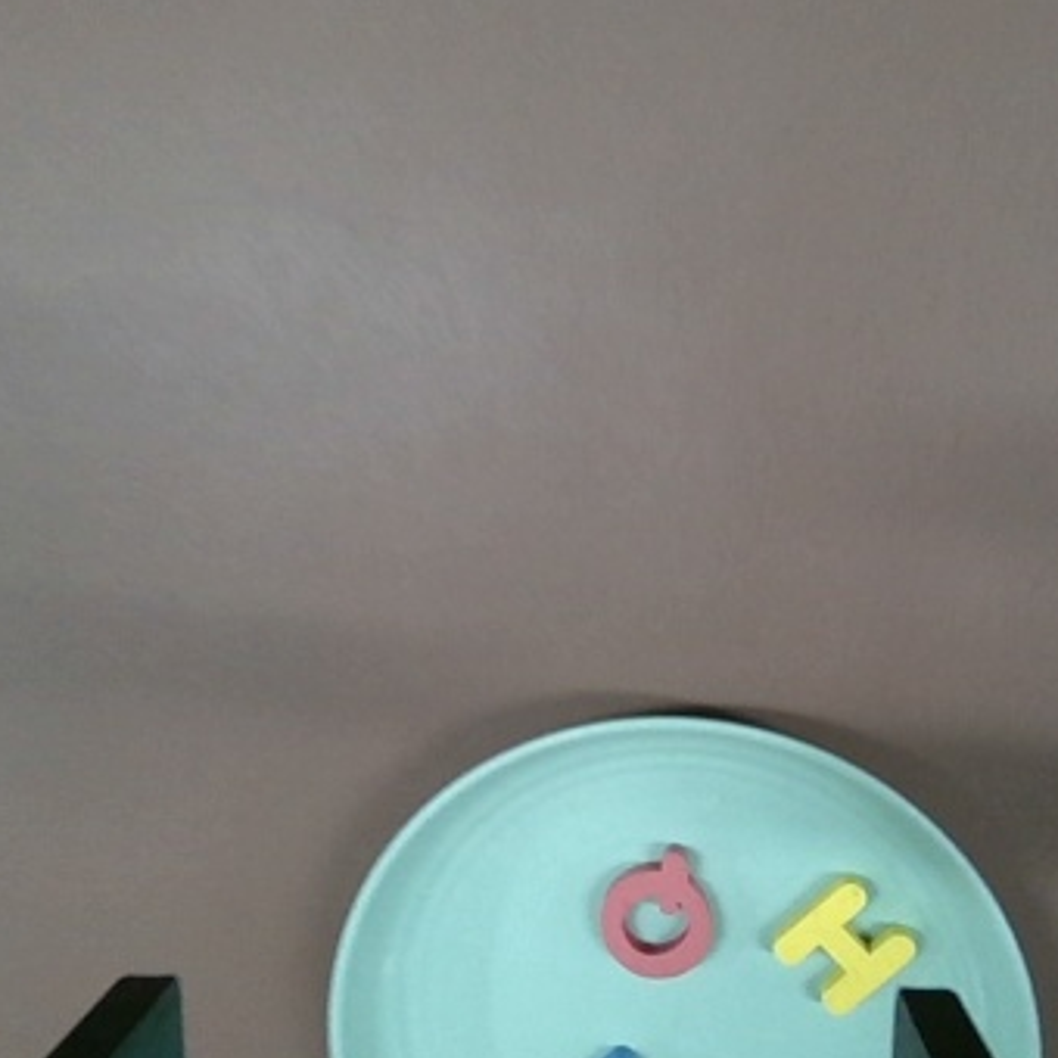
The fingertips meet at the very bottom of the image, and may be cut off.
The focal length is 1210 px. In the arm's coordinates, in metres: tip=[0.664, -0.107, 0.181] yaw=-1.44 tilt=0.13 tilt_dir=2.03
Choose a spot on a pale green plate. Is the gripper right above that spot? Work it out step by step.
Pale green plate: at (477, 991)
Going straight down, the gripper lands at: (656, 737)
Error right in the image ≈ -0.056 m
Error up in the image ≈ -0.083 m
Image right, in the arm's axes = (cos(yaw), sin(yaw)) = (cos(-1.44), sin(-1.44)) = (0.130, -0.991)
Image up, in the arm's axes = (-sin(yaw), cos(yaw)) = (0.991, 0.130)
Move = error right * image right + error up * image up = -0.056 * (0.130, -0.991) + (-0.083) * (0.991, 0.130) = (-0.090, 0.045) m
New position = tip + move = (0.664, -0.107) + (-0.090, 0.045) = (0.574, -0.062) m
Distance to move = sqrt((-0.090)^2 + 0.045^2) = 0.101 m
Lined up (within 0.02 m)? 0.101 >= 0.02, so no
